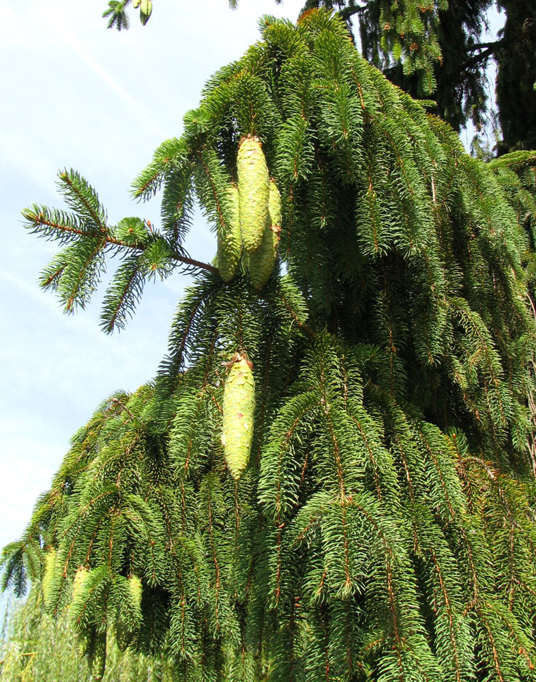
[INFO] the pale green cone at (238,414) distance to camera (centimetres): 95.5
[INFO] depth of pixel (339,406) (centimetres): 101.6
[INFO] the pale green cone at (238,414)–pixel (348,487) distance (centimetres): 13.4
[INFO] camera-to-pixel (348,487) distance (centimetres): 96.1
